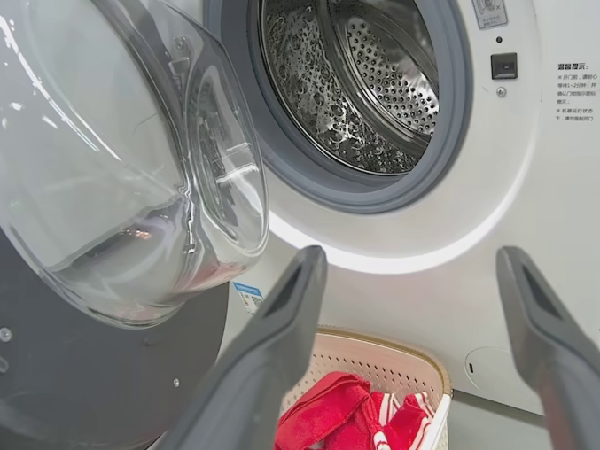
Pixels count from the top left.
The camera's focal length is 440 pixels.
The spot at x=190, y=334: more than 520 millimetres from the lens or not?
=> no
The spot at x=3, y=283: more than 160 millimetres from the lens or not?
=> yes
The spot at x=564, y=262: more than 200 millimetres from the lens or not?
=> yes
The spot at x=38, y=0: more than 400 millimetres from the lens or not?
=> no
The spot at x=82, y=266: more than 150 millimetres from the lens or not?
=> yes
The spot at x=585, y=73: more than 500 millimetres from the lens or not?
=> no
